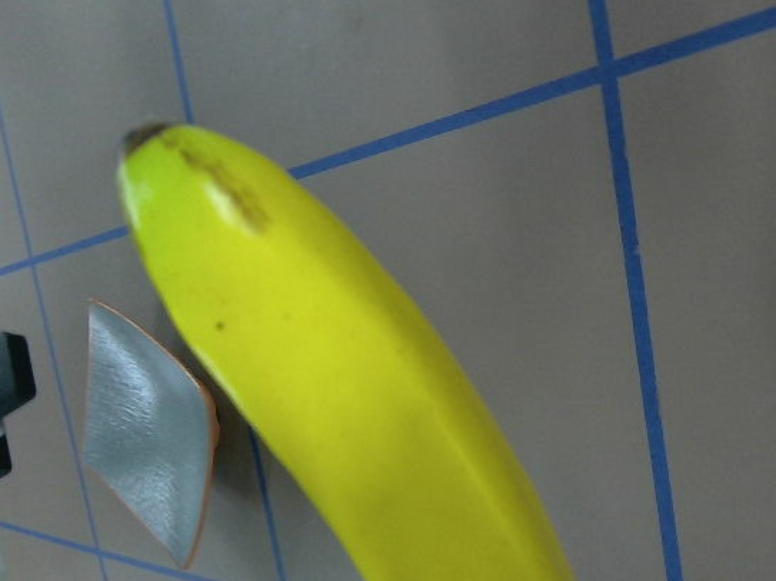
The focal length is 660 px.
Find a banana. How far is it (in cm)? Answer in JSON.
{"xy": [295, 319], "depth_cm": 11.1}
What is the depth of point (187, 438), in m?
0.563
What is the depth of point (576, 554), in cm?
43.0
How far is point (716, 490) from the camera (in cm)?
37.0
